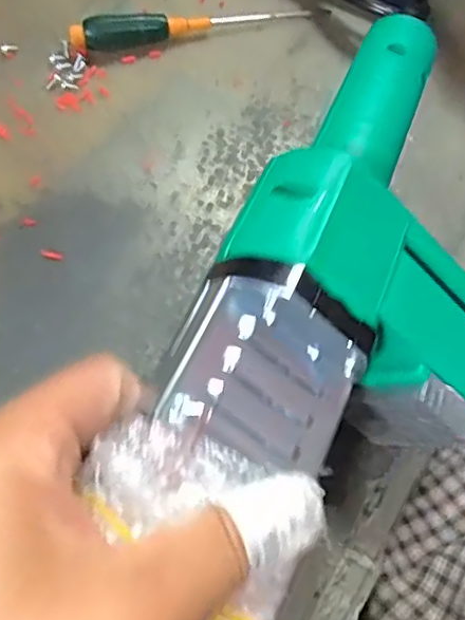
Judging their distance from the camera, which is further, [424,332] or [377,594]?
[377,594]

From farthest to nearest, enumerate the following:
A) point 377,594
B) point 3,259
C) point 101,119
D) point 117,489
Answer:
point 377,594 > point 101,119 > point 3,259 > point 117,489

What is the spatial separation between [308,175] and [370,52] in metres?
0.082

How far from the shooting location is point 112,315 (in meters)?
0.273

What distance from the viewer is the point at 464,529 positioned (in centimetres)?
37.9

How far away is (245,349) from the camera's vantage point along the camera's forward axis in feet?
0.591

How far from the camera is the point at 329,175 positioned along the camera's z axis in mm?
196

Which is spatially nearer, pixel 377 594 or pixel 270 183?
pixel 270 183

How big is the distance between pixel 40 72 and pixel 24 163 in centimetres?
5.9

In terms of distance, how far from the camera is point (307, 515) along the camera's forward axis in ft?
0.550

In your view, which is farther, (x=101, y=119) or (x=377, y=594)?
(x=377, y=594)

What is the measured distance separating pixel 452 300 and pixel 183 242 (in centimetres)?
12.6

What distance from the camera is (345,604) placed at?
238 millimetres

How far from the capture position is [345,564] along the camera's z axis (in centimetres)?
24.1

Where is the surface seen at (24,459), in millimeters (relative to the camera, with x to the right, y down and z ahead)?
(-45, 33, 137)

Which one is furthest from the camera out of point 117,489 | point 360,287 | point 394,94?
point 394,94

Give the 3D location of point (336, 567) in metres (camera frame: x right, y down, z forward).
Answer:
(0.039, 0.096, 0.240)

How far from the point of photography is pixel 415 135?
32.5 centimetres

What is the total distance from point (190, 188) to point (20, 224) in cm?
8.3

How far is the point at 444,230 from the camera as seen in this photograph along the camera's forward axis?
30.3cm

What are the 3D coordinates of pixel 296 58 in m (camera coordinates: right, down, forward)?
(0.036, -0.142, 0.341)

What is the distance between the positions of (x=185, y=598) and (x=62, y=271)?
17.6 cm

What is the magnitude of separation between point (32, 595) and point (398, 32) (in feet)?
0.785
